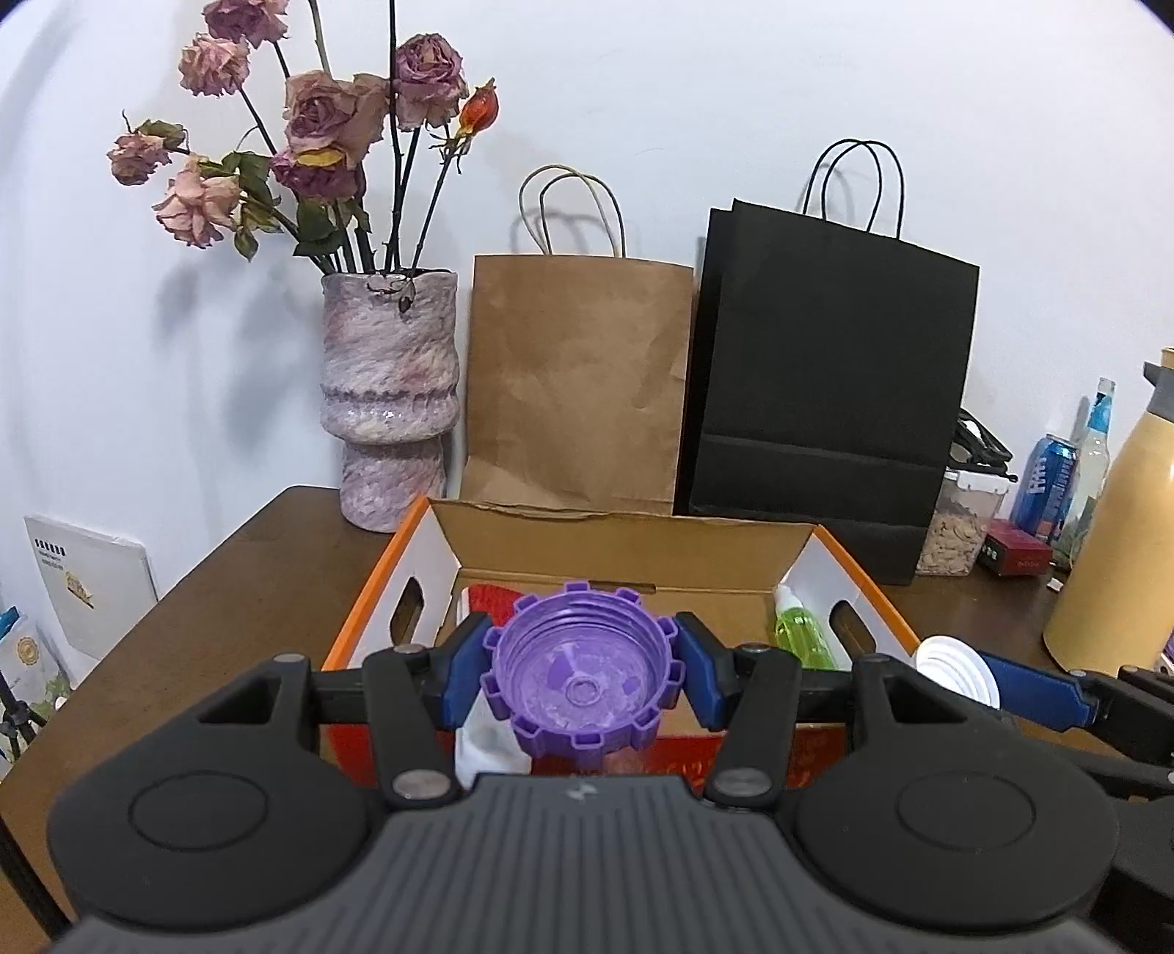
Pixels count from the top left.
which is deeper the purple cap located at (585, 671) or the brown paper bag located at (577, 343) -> brown paper bag
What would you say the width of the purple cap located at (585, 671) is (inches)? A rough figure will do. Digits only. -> 2
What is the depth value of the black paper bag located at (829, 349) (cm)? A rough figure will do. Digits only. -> 43
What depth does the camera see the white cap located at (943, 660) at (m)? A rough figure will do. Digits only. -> 0.15
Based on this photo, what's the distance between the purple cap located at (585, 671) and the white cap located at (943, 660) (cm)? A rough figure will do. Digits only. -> 13
